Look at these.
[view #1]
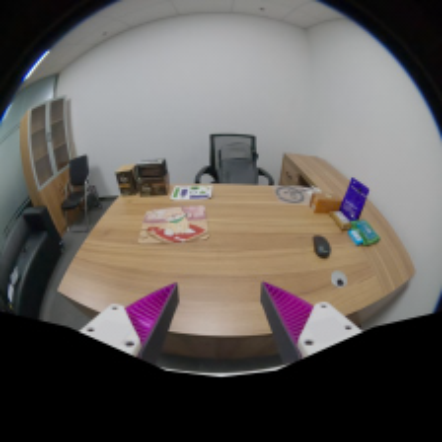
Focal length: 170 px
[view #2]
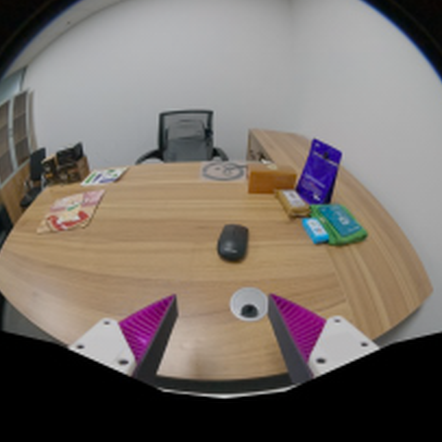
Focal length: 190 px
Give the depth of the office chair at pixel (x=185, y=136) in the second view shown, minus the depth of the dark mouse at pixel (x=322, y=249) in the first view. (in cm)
72.0 cm
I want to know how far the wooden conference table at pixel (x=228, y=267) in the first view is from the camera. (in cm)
approx. 50.1 cm
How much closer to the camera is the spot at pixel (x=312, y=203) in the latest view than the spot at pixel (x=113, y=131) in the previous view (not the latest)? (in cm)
106.5 cm
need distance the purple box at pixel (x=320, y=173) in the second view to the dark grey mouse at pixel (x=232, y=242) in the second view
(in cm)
approx. 35.8 cm
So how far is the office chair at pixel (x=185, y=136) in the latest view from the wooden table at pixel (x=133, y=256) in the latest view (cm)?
approx. 108.6 cm
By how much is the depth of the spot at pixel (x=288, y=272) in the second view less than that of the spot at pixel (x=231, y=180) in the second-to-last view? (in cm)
103.3 cm
